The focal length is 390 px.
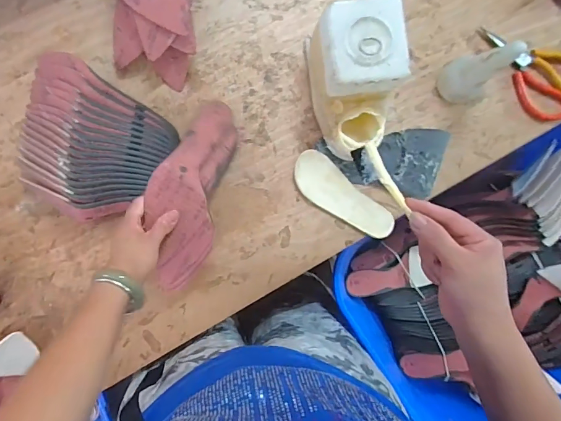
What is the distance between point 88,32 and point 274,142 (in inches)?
14.21

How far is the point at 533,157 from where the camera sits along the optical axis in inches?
31.29

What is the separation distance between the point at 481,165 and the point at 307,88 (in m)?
0.305

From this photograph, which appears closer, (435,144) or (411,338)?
(435,144)

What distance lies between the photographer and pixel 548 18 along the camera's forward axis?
0.692 metres

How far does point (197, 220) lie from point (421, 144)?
1.168ft

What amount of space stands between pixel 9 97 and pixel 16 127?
0.048m

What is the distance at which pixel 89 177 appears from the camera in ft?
1.706

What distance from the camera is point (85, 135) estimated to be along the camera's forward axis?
51.8cm

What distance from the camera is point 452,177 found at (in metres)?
0.671

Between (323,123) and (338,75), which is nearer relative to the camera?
(338,75)

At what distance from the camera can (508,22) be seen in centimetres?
68.7

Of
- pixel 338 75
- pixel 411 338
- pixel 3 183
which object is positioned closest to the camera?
pixel 338 75

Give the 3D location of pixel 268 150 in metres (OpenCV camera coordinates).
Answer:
(-0.024, -0.098, 0.627)

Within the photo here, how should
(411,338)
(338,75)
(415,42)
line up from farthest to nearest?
(411,338) > (415,42) > (338,75)

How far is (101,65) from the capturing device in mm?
584

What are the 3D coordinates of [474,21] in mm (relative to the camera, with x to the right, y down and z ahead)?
(309, -309, 669)

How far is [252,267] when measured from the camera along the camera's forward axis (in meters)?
0.627

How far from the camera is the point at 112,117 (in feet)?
1.772

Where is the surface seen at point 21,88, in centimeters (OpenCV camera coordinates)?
(-42.1, -19.9, 57.2)

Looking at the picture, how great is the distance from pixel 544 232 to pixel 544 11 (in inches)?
15.95

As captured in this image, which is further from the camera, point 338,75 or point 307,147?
point 307,147

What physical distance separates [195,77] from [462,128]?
17.44 inches
